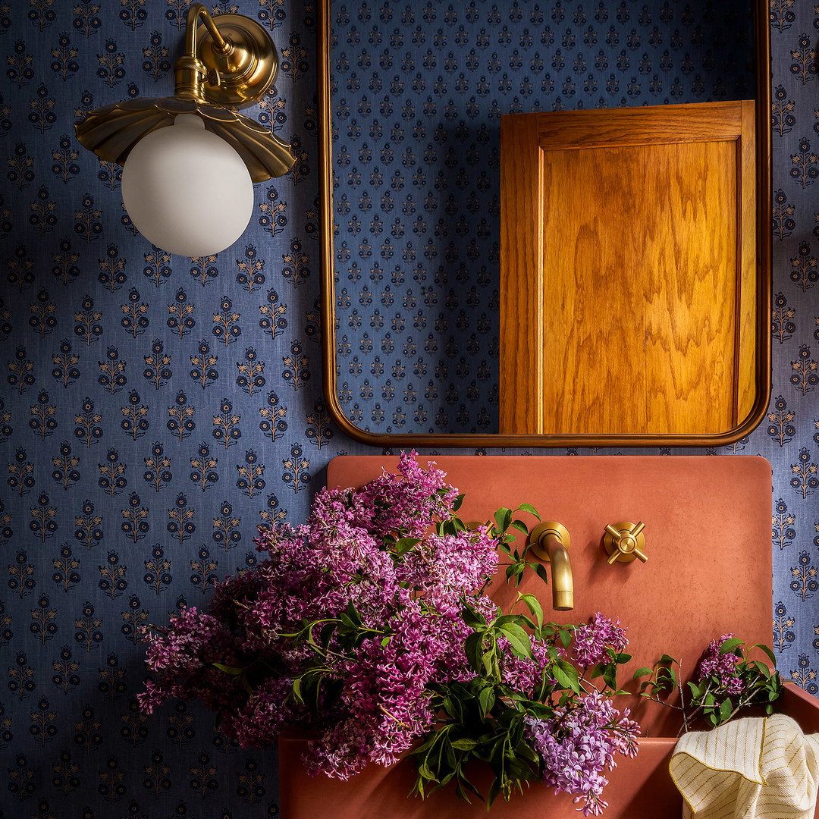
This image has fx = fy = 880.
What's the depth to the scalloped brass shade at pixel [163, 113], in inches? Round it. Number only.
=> 36
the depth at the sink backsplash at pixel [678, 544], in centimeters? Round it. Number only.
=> 104
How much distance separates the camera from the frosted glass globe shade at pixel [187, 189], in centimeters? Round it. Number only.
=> 92
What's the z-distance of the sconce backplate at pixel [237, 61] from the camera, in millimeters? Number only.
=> 1048
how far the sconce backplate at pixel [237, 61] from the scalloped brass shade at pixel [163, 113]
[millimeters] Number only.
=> 169
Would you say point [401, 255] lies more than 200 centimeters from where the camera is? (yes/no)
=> no
